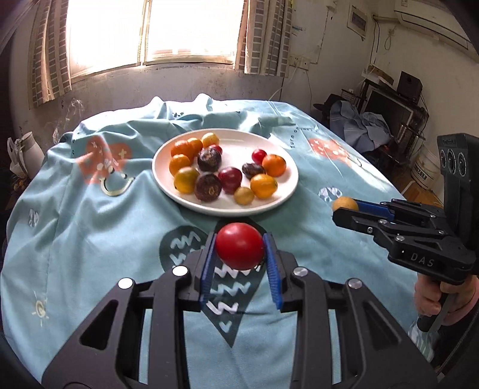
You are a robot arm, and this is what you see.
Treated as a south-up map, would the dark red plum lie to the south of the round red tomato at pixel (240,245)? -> yes
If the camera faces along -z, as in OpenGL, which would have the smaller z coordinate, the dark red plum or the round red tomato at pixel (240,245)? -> the dark red plum
